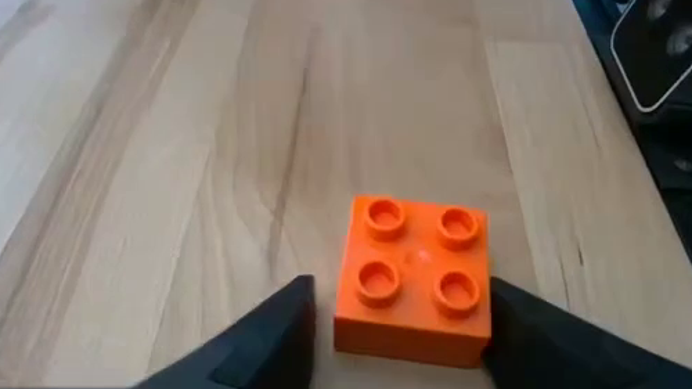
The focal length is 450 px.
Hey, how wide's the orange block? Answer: I'd estimate 32 mm.
